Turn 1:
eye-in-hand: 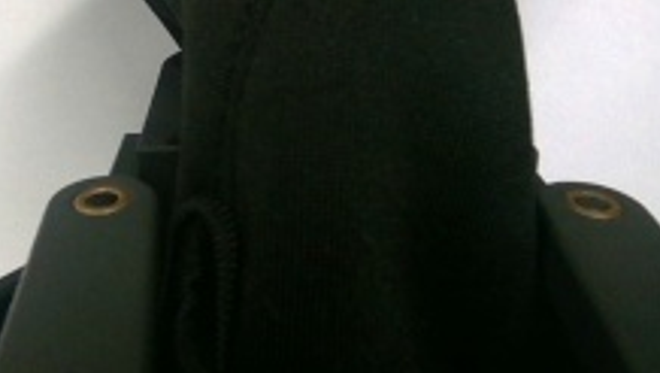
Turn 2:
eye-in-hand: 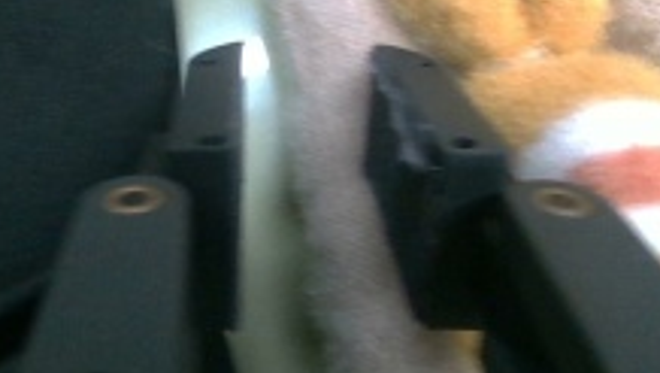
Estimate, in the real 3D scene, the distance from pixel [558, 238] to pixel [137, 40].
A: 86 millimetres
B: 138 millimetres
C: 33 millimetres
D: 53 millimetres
A
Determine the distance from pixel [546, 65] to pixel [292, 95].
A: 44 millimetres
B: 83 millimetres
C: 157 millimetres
A
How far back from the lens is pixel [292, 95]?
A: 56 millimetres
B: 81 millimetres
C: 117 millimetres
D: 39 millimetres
C
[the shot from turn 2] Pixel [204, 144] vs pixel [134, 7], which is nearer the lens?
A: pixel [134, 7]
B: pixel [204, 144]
B
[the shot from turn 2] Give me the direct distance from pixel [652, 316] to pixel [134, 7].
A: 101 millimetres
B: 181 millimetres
A
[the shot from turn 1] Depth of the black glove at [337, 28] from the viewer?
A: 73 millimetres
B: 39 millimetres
A
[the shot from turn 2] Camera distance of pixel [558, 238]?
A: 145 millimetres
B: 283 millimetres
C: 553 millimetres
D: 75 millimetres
D
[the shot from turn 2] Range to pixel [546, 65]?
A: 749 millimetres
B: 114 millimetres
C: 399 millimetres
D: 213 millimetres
B
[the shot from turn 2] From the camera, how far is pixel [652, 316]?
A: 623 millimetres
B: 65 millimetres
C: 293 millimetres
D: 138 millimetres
B
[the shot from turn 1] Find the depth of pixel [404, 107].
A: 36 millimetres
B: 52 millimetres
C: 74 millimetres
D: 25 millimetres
C
